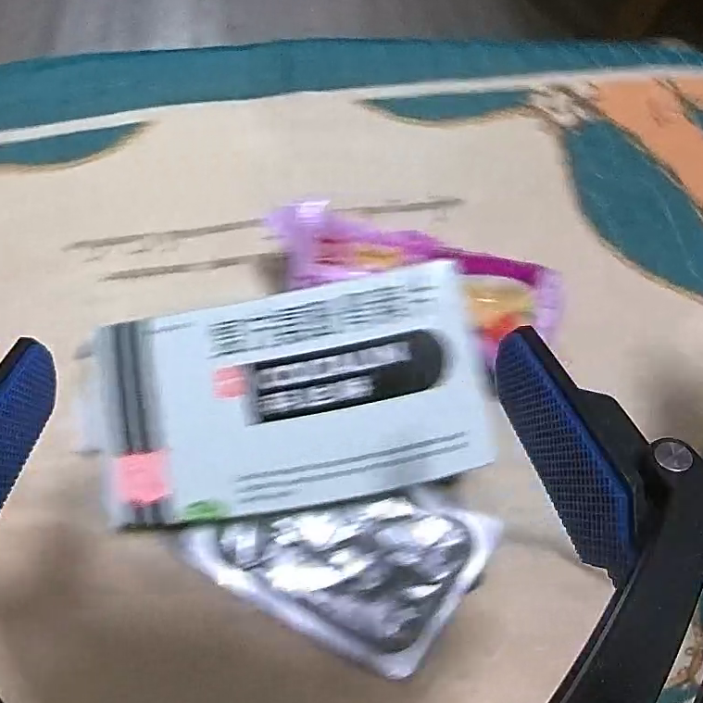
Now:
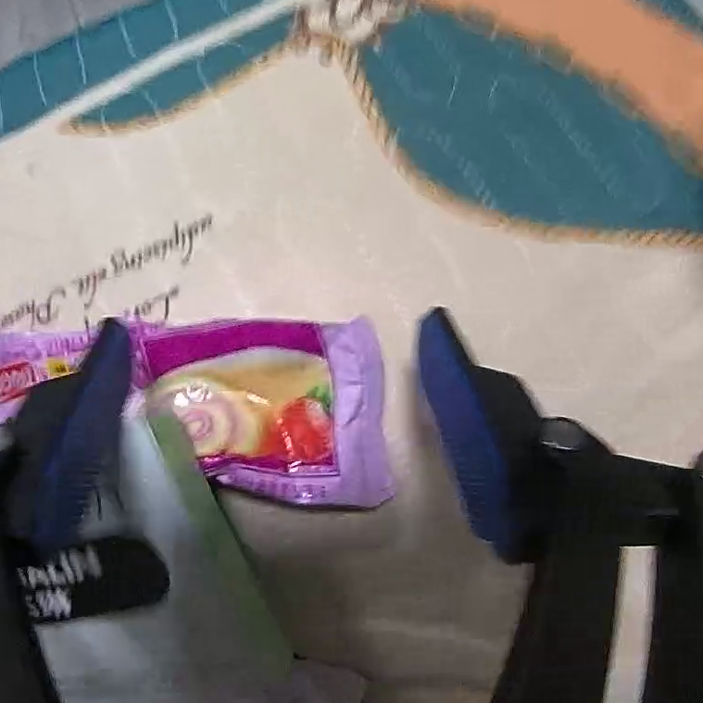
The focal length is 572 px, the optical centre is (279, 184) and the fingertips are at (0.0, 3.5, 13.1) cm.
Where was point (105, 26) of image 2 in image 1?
[392, 43]
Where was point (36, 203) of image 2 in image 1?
[327, 145]
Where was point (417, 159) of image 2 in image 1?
[587, 209]
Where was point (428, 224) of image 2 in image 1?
[587, 247]
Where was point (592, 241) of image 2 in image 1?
[672, 290]
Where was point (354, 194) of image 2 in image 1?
[549, 216]
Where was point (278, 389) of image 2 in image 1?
[503, 302]
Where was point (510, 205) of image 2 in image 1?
[632, 253]
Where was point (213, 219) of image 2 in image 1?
[461, 200]
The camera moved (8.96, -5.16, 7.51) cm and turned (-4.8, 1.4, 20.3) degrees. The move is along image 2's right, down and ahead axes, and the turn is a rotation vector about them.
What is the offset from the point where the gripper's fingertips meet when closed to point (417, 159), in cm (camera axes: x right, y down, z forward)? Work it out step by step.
Same point in image 1: (587, 209)
Lens distortion: too large to triangulate
Depth ≈ 17.0 cm
Right of the camera = (x - centre x) * depth / focal length = (417 - 279) * 17.0 / 572 = 4.1 cm
Down from the camera = (y - centre y) * depth / focal length = (159 - 184) * 17.0 / 572 = -0.7 cm
Offset = (right, down, depth) - fingertips = (4.1, -0.7, 17.0) - (0.0, 3.5, 13.1) = (4.1, -4.2, 3.9) cm
Between the fingers? no
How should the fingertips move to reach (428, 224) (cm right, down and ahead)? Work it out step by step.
Same point in image 1: (587, 247)
Lens distortion: too large to triangulate
Depth ≈ 16.1 cm
Right of the camera = (x - centre x) * depth / focal length = (428 - 279) * 16.1 / 572 = 4.2 cm
Down from the camera = (y - centre y) * depth / focal length = (224 - 184) * 16.1 / 572 = 1.1 cm
Offset = (right, down, depth) - fingertips = (4.2, 1.1, 16.1) - (0.0, 3.5, 13.1) = (4.2, -2.4, 3.0) cm
Between the fingers? no
